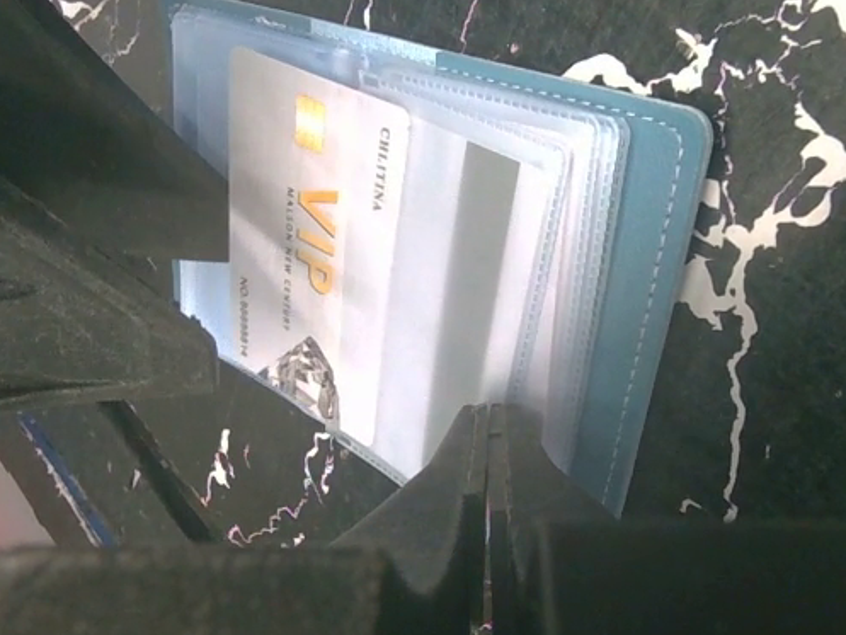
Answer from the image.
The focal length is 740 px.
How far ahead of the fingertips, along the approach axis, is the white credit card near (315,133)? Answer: 6 centimetres.
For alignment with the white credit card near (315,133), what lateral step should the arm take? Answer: Left: 4 centimetres.
